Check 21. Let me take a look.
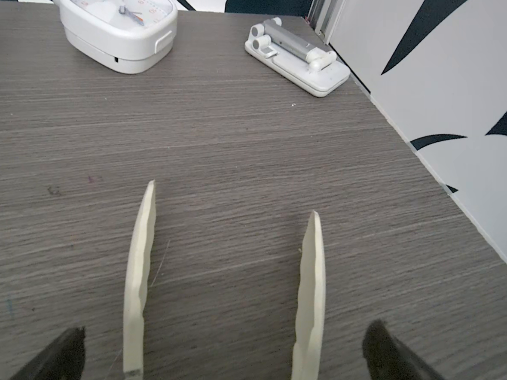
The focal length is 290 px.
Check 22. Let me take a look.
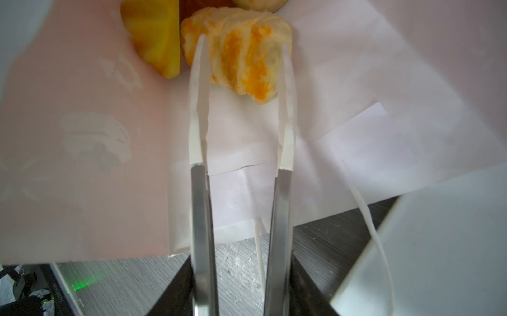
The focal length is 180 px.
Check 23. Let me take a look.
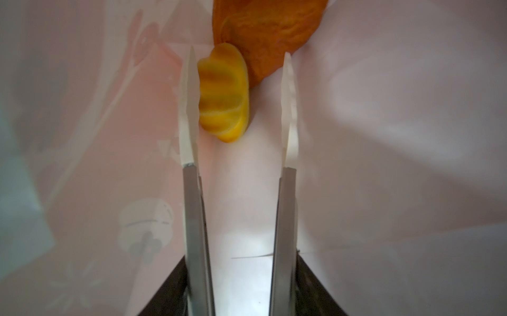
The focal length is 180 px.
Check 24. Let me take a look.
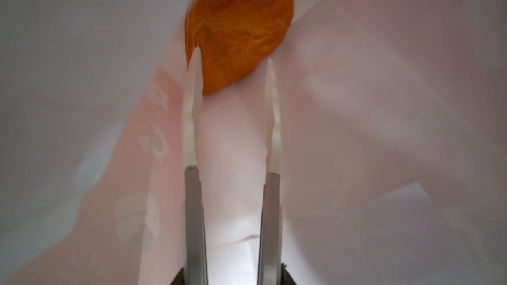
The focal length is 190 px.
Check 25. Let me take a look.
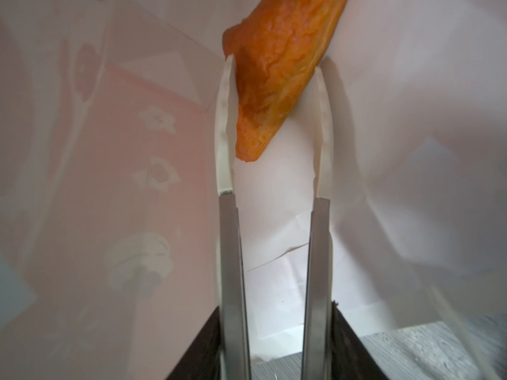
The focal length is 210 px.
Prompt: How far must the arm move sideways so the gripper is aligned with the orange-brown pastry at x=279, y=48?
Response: 0.4 centimetres right

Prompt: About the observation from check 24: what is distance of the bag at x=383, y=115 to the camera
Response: ~16.1 centimetres

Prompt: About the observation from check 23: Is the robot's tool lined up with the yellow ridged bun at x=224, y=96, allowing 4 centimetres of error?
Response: Nope

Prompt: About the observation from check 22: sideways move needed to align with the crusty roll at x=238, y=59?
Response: 0.1 centimetres left

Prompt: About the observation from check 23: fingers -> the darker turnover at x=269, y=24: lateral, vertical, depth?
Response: 2.7 centimetres right, 11.8 centimetres up, 13.6 centimetres forward

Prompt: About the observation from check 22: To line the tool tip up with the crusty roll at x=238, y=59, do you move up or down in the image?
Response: Up

